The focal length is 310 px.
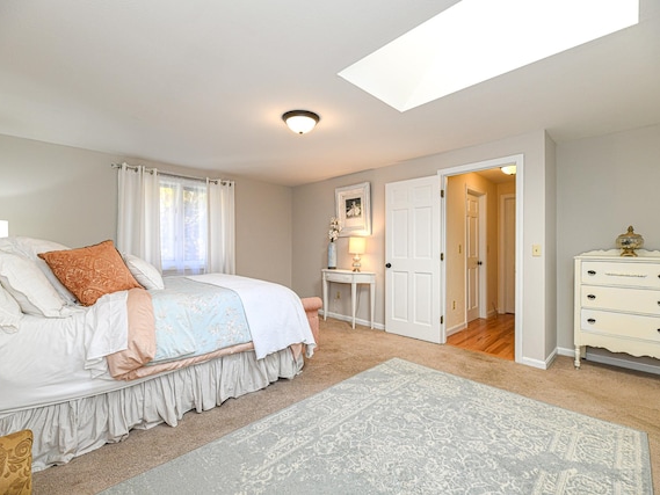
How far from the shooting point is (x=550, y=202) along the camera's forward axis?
3.13 metres

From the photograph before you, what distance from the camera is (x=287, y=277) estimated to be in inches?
224

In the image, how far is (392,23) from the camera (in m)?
1.57

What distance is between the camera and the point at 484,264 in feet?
16.8

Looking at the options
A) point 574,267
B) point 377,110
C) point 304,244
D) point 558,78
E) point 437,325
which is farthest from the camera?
point 304,244

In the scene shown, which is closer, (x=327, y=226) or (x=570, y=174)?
(x=570, y=174)

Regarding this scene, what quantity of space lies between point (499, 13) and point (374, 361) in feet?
9.54

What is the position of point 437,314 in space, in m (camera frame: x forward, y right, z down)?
(3.70, 1.27, 0.79)

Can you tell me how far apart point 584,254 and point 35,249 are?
4.72 m

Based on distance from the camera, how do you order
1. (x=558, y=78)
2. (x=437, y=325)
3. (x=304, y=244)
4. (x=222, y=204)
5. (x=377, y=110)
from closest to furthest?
1. (x=558, y=78)
2. (x=377, y=110)
3. (x=437, y=325)
4. (x=222, y=204)
5. (x=304, y=244)

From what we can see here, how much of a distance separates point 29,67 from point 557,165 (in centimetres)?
460

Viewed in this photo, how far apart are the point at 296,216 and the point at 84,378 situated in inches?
167

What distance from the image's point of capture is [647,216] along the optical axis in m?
2.94

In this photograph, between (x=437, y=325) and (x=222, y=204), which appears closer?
(x=437, y=325)

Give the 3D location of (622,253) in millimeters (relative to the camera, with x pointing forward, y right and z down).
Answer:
(2924, 2690, 53)

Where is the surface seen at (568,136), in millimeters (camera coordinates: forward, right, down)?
(3163, 2387, -1116)

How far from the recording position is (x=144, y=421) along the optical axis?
1905 mm

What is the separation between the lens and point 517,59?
6.40 feet

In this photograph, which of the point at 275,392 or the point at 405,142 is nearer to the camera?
the point at 275,392

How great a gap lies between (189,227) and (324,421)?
10.9 ft

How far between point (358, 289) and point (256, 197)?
227 cm

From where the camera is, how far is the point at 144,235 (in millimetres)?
3818

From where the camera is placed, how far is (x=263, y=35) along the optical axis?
1.64m
